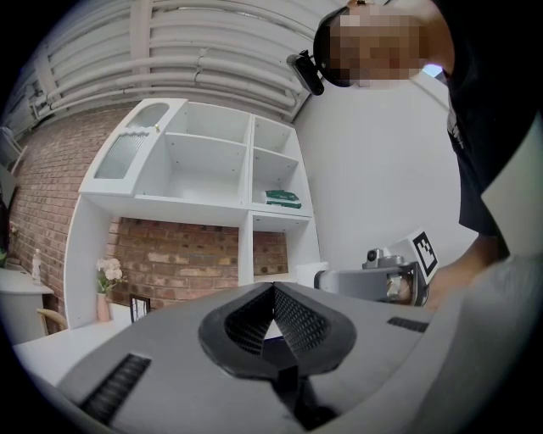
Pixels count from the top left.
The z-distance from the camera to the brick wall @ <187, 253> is 23 inches.
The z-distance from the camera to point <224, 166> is 27 inches.
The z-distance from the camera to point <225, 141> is 21 inches.
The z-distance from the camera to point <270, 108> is 44 inches.
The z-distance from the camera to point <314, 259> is 21 inches.
